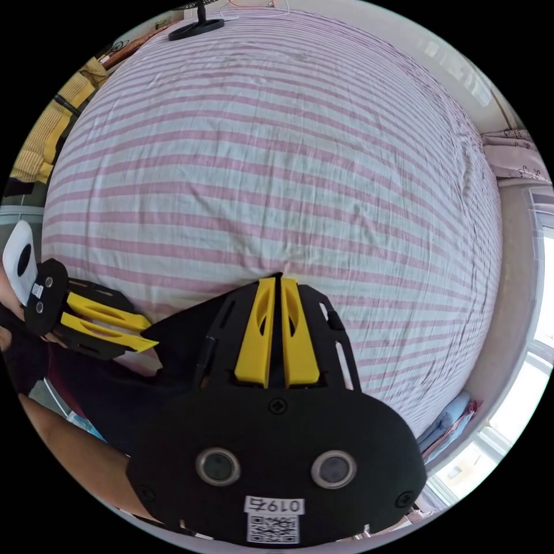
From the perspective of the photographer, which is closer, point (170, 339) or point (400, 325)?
point (170, 339)

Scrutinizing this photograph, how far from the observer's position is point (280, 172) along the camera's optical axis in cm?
18.0

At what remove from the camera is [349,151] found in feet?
0.608

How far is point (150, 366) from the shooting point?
19.0 centimetres

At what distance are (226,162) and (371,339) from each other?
0.352 meters

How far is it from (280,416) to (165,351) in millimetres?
221

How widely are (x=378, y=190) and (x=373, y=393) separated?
1.325 feet

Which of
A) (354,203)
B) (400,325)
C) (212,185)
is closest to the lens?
(212,185)

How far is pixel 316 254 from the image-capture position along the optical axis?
20.8cm

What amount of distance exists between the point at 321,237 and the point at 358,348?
197 mm

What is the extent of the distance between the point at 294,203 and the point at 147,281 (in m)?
0.218

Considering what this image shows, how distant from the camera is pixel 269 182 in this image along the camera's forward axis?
0.180 m

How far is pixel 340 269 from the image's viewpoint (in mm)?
217

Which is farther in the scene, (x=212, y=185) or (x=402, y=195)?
(x=402, y=195)

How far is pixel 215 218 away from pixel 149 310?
0.507 feet

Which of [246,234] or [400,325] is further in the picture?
[400,325]

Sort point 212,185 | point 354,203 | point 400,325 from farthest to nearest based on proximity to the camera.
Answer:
point 400,325, point 354,203, point 212,185

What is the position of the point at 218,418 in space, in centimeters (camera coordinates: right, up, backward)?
(-2.0, -4.6, -4.0)

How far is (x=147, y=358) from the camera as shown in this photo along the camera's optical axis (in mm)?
188

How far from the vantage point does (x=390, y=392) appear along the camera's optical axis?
286mm

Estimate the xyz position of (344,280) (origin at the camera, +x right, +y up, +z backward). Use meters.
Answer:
(0.094, 0.002, -0.221)

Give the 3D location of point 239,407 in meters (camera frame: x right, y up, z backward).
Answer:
(-0.013, -0.043, -0.044)

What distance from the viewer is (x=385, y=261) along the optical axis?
227 mm
